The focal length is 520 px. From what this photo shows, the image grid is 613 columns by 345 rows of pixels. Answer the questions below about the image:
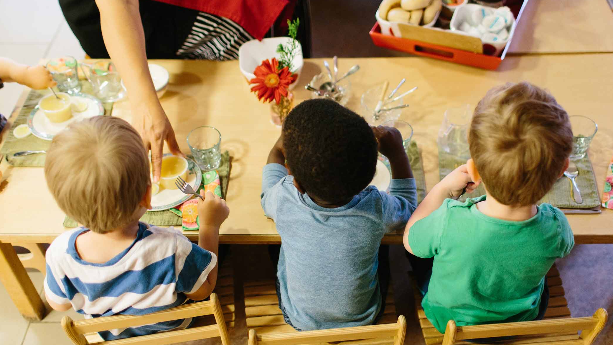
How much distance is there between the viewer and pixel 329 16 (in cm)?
314

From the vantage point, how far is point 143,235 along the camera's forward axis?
116 cm

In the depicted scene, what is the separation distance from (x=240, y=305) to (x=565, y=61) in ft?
4.63

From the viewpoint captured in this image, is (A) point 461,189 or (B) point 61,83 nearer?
(A) point 461,189

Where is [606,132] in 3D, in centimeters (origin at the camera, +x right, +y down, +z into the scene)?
(87, -12, 148)

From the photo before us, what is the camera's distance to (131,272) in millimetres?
1128

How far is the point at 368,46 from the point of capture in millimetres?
2969

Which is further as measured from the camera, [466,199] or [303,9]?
[303,9]

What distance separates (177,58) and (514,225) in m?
1.44

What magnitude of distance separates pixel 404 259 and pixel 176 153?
3.32ft

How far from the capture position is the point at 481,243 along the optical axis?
109cm

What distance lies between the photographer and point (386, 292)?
1458mm

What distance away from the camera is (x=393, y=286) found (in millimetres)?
1944

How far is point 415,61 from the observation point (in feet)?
5.72

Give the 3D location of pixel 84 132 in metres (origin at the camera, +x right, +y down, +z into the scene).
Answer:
(-0.43, -0.08, 1.02)

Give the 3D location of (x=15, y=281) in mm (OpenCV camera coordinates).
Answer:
(-912, 342, 1665)

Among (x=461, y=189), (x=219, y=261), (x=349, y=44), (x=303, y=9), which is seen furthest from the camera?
(x=349, y=44)

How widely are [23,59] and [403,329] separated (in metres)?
2.67

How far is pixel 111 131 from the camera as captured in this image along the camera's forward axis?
1.04 meters

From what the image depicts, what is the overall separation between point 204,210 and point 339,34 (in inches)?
79.3

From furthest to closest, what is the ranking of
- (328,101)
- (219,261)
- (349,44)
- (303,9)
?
1. (349,44)
2. (303,9)
3. (219,261)
4. (328,101)

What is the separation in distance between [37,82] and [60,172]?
0.75 meters

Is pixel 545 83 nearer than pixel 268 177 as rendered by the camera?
No
